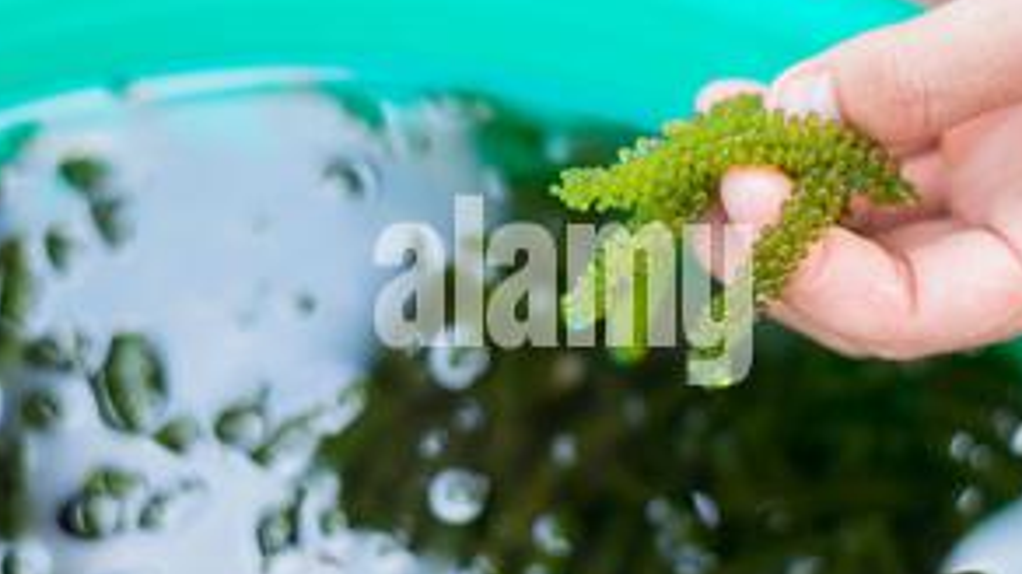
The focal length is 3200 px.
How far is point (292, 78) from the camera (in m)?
0.836
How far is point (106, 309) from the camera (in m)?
0.793
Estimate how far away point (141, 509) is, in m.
0.761
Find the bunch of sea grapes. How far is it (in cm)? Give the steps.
Location: (694, 187)
Edge pixels: (572, 208), (883, 152)
Span in the image = sqrt((883 - 572)^2 + (208 - 152)^2) = 316 px
Physical span: about 6.3 cm
Distance = focal length * physical span / span in the image = 3200 * 6.3 / 316 = 63.8 cm
